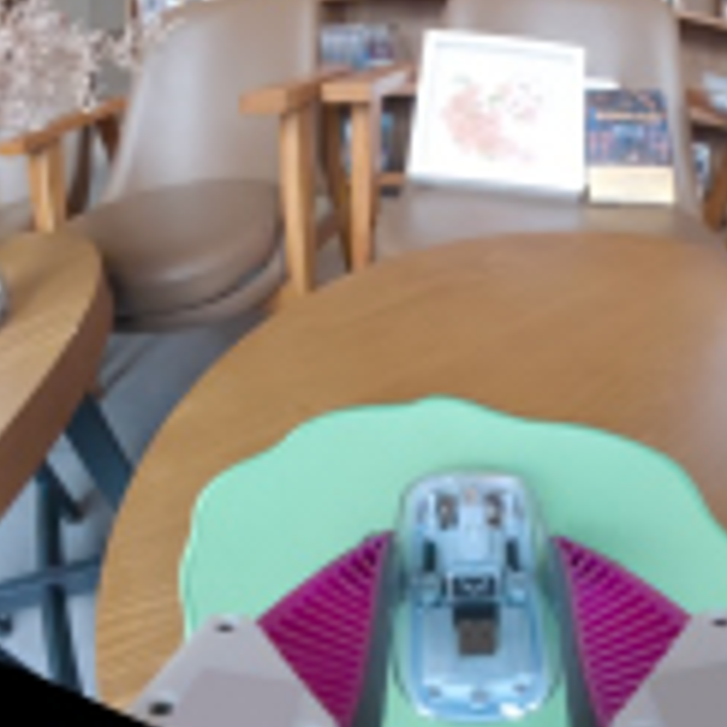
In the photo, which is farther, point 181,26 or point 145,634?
point 181,26

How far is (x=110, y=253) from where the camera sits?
0.741 metres

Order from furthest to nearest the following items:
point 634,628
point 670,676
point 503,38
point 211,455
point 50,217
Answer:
point 50,217 > point 503,38 > point 211,455 > point 634,628 > point 670,676

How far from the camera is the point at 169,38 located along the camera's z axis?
934 millimetres

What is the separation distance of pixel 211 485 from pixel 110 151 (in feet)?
4.569

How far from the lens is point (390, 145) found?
1.737 metres

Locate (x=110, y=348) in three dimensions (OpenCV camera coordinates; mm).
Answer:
(-712, -34, 1321)

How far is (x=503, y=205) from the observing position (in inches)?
29.87

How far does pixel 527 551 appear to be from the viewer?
183mm

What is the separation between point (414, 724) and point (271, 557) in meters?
0.094

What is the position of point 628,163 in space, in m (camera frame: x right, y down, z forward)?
(0.430, -0.337, 0.743)

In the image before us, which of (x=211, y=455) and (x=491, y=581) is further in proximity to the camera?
(x=211, y=455)

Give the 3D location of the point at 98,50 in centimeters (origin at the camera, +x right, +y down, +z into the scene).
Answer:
(-21.8, -22.5, 29.9)

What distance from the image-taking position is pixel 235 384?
0.313 m

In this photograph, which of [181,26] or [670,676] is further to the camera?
[181,26]

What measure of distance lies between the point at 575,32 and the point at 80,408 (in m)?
0.985

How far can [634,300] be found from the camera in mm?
351

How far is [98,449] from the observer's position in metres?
0.543

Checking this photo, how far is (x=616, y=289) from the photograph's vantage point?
368mm

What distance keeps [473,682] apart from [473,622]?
0.073 feet

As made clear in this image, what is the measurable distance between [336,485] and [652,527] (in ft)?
0.488

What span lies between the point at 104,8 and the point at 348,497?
6315 mm

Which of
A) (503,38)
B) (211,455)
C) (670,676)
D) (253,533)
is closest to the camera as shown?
(670,676)
